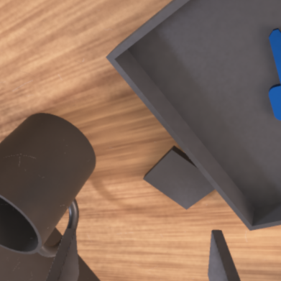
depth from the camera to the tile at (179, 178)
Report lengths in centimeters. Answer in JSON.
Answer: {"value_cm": 27.6}
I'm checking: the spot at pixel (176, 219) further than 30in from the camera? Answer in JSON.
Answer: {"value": false}
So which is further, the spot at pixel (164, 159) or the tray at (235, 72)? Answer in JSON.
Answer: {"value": "spot at pixel (164, 159)"}
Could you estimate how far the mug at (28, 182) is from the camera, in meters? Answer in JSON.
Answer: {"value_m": 0.241}
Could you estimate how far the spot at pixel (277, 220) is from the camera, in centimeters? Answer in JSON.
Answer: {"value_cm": 24.5}
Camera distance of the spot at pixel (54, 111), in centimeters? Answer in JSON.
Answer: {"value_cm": 28.9}
